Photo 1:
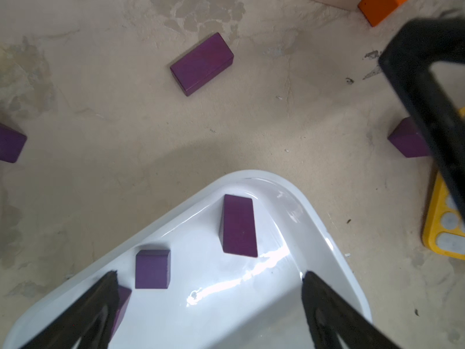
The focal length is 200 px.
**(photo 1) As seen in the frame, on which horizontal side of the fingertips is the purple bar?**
right

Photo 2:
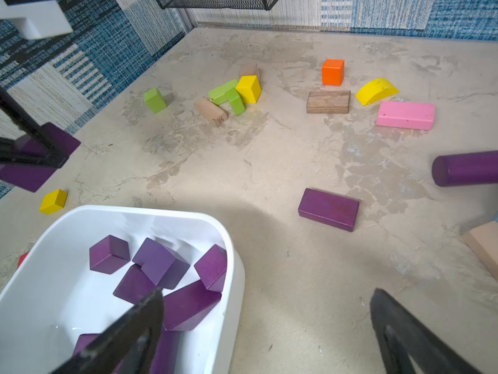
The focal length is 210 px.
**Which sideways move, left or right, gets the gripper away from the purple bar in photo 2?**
left

